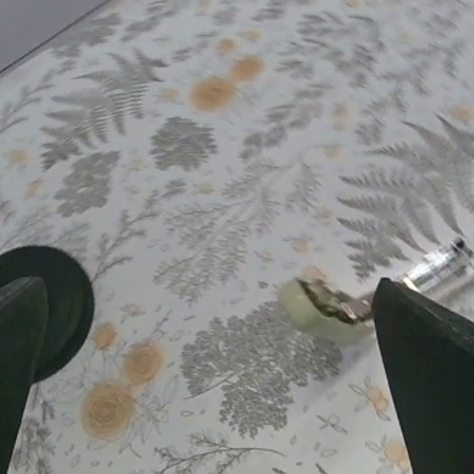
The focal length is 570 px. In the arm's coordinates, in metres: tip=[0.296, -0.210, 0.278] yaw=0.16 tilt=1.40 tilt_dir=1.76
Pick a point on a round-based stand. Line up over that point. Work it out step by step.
Round-based stand: at (69, 287)
Where the gripper would land: (284, 446)
Gap right in the image ≈ -0.159 m
Gap up in the image ≈ 0.117 m
Image right, in the arm's axes = (cos(yaw), sin(yaw)) = (cos(0.16), sin(0.16)) = (0.987, 0.159)
Image up, in the arm's axes = (-sin(yaw), cos(yaw)) = (-0.159, 0.987)
Move = gap right · image right + gap up · image up = -0.159 · (0.987, 0.159) + 0.117 · (-0.159, 0.987) = (-0.176, 0.090) m
Goal = tip + move = (0.296, -0.210) + (-0.176, 0.090) = (0.120, -0.120) m
Length of the move = √((-0.176)² + 0.090²) = 0.198 m
Lined up to begin with (within 0.02 m)? 0.198 ≥ 0.02, so no
